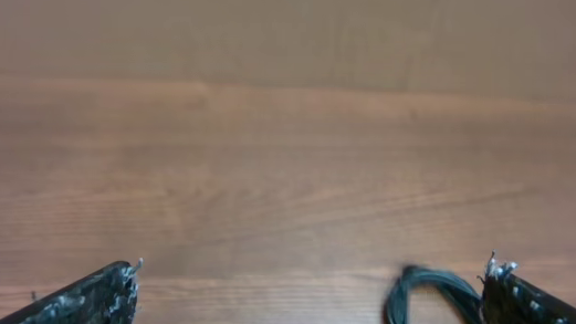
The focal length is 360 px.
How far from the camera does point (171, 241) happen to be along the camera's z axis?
410mm

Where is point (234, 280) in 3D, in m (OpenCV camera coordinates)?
(-0.055, 0.124, 0.383)

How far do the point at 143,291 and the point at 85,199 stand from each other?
0.147 m

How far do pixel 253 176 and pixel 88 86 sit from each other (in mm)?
330

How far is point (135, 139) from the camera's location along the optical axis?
0.521 meters

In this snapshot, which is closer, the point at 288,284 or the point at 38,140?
the point at 288,284

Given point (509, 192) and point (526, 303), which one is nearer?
point (526, 303)

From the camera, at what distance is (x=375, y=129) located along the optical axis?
0.586 m

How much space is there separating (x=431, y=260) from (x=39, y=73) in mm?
668

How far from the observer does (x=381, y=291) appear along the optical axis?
1.260 feet

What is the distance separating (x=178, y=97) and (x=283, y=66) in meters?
0.187

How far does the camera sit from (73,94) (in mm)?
583

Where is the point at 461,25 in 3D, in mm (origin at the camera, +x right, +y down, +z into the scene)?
(306, -240, 605)

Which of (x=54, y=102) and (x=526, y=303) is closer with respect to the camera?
(x=526, y=303)

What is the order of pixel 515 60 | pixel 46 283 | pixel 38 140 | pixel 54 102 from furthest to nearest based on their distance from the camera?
pixel 515 60, pixel 54 102, pixel 38 140, pixel 46 283

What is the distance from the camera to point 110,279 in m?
0.087

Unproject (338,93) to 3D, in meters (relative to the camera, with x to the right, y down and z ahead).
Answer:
(0.094, -0.126, 0.653)

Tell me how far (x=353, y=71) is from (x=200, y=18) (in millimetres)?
277

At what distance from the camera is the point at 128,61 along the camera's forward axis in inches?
24.21

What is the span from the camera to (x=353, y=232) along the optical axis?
0.436 m

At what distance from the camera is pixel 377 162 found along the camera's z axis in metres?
0.530

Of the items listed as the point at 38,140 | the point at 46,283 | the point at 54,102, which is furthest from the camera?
the point at 54,102

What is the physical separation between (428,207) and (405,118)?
0.651ft
